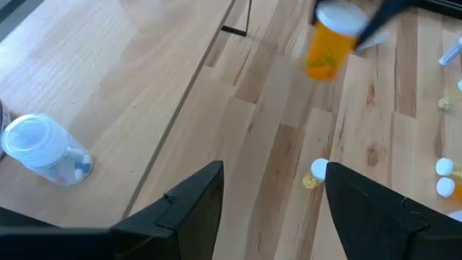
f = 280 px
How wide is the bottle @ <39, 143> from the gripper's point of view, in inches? 1.3
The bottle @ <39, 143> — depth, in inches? 6.9
